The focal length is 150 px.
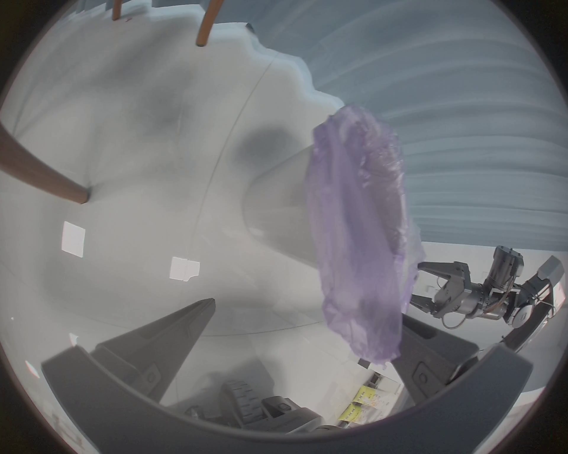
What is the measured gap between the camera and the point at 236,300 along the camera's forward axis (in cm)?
31.4

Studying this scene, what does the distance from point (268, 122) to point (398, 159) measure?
0.300 metres

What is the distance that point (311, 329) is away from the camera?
0.480m

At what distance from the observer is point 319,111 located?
0.432m

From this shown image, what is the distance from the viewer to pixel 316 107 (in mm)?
422

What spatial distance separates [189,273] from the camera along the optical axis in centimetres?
25.4

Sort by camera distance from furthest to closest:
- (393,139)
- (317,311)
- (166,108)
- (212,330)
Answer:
(317,311) > (212,330) > (166,108) > (393,139)

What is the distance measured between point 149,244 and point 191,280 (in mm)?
101

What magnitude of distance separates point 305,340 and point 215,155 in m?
0.613

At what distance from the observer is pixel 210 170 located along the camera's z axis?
26.7 centimetres

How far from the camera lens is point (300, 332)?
1.461 ft

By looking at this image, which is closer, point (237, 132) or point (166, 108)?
point (166, 108)

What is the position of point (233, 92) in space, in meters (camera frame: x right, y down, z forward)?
(-0.115, -0.304, 0.265)

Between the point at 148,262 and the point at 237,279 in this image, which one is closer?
the point at 148,262

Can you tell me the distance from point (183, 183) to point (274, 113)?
0.920 feet

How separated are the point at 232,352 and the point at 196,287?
208mm

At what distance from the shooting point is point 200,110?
0.232 metres

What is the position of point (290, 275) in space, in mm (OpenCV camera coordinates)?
(17, 133, 408)

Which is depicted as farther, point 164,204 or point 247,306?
point 247,306

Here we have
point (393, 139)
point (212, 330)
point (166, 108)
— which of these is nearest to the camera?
point (393, 139)

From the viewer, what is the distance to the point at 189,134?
9.02 inches

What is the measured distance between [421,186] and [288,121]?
2.767 ft

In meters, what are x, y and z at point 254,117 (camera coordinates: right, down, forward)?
(-0.069, -0.257, 0.306)
